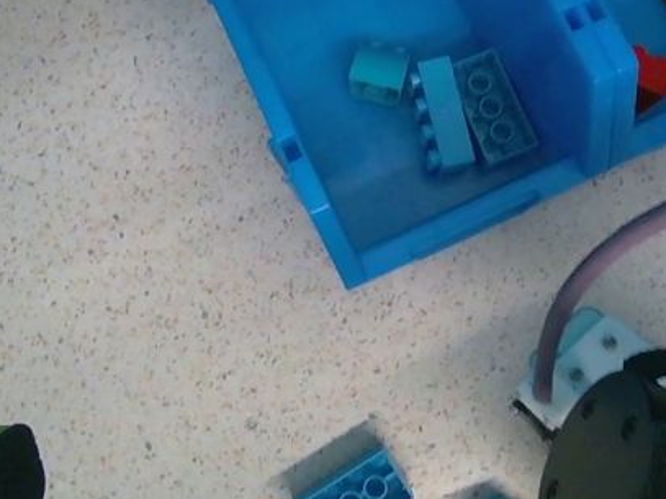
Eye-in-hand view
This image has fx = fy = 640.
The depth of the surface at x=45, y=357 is 15.7 inches.
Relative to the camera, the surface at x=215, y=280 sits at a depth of 15.6 inches.
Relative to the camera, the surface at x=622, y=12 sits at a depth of 15.5 inches.
